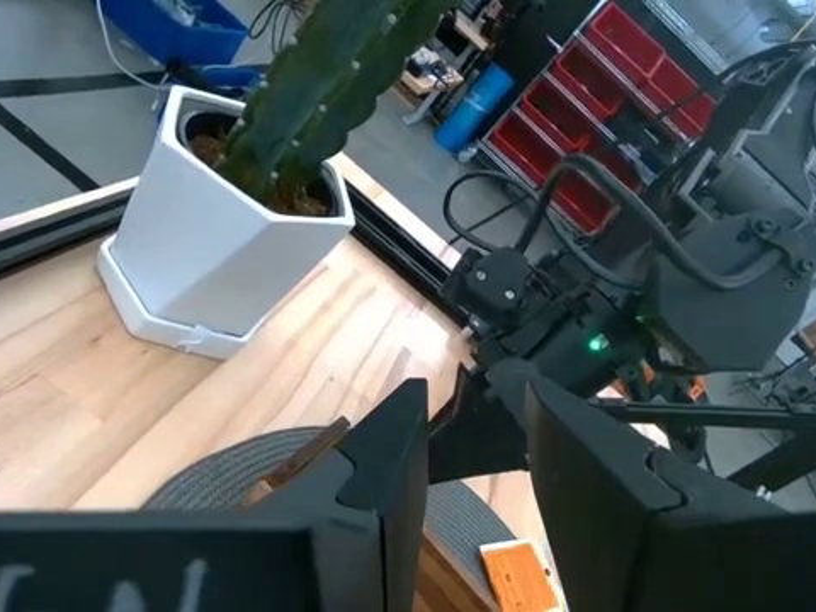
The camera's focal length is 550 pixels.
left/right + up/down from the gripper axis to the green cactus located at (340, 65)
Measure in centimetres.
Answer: 6.0 to the left; 7.9 up
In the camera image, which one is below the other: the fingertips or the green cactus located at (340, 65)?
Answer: the fingertips
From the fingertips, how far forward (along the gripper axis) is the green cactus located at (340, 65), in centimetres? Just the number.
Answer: 23.3
